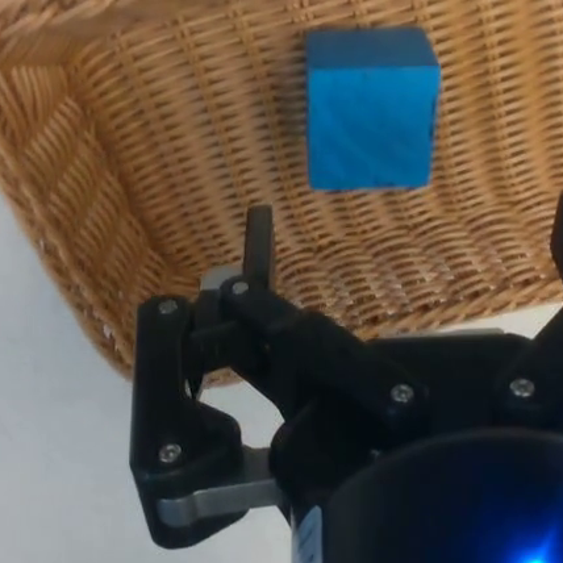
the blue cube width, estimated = 5 centimetres
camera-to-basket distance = 36 centimetres
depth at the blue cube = 30 centimetres
